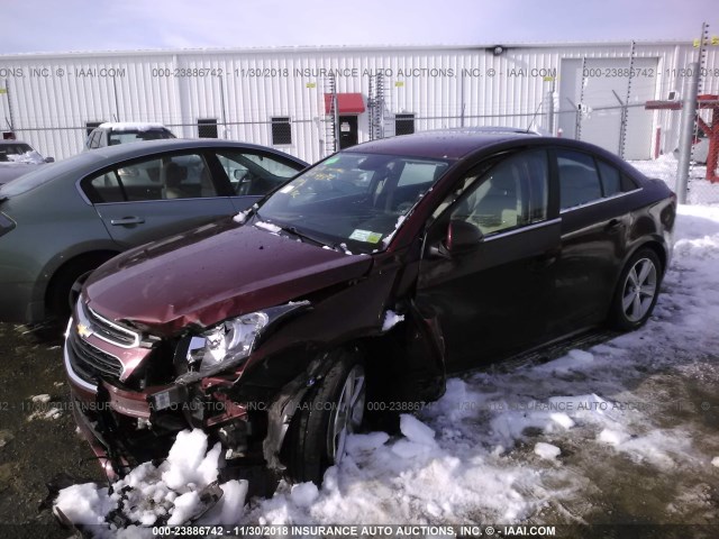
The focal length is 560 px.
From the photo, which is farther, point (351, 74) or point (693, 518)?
point (351, 74)

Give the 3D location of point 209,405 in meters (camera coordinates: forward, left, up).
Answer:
(2.35, 0.62, -0.57)

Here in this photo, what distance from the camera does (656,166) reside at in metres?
17.7

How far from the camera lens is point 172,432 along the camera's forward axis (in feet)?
8.16

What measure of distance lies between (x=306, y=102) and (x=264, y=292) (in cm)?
1768

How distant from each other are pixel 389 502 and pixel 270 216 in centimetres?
191

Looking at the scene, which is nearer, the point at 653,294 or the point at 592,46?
the point at 653,294

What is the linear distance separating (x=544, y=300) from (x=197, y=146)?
3.16 metres

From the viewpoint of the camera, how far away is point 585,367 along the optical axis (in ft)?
12.5

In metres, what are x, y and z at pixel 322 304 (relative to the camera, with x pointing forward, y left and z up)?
(2.53, 0.16, -0.16)

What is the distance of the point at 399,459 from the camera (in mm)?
2758

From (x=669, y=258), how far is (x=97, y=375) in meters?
4.33

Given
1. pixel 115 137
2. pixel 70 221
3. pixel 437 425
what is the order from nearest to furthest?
pixel 437 425
pixel 70 221
pixel 115 137

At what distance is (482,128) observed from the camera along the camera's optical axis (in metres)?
4.24

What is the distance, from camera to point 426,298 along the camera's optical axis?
9.64 feet

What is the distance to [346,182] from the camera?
12.2 ft

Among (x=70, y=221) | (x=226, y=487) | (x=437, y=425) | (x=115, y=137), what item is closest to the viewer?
(x=226, y=487)

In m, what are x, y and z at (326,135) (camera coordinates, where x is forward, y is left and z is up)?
(18.20, 1.07, 4.33)

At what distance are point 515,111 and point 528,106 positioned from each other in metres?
0.51

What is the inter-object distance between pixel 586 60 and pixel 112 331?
68.7 ft

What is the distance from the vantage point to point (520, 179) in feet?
11.6

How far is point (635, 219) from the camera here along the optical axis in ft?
13.8

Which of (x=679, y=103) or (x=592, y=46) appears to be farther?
(x=592, y=46)
